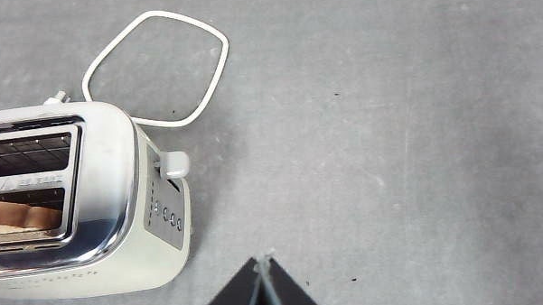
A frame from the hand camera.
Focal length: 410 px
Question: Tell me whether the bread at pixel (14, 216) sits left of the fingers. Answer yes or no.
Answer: yes

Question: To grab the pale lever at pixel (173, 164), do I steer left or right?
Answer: left

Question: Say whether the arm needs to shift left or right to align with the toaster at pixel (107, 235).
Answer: left

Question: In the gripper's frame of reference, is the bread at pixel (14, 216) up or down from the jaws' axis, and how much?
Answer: down: 5.9 cm

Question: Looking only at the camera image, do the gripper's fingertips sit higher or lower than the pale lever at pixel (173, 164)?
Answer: lower

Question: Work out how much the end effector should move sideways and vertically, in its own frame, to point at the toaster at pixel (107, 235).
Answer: left: 12.7 cm; down: 8.1 cm

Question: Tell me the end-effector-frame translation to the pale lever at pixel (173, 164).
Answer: left: 8.9 cm; down: 4.8 cm; forward: 25.4 cm

